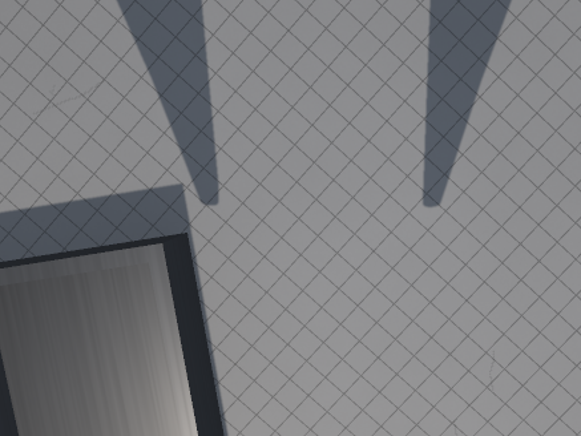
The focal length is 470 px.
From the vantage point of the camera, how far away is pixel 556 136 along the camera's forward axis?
0.146 m

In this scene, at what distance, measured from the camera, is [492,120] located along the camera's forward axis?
147 millimetres

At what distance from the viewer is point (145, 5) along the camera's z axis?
0.496 ft

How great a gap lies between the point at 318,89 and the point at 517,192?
0.072m

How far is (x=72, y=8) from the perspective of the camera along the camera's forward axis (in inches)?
6.01

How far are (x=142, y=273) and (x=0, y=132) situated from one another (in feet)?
0.211

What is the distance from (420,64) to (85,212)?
0.118 meters

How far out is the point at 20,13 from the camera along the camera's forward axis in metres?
0.154

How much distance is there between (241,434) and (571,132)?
0.146 m

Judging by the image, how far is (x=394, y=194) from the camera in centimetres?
15.1

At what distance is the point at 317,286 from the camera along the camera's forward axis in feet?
0.510

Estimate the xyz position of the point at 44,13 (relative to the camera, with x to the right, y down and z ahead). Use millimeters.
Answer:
(-77, -64, 153)

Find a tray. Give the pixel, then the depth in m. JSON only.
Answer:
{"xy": [73, 352], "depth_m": 0.159}

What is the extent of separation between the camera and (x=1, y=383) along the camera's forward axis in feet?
0.522

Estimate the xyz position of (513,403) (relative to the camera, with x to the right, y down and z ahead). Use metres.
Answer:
(0.074, 0.062, 0.155)
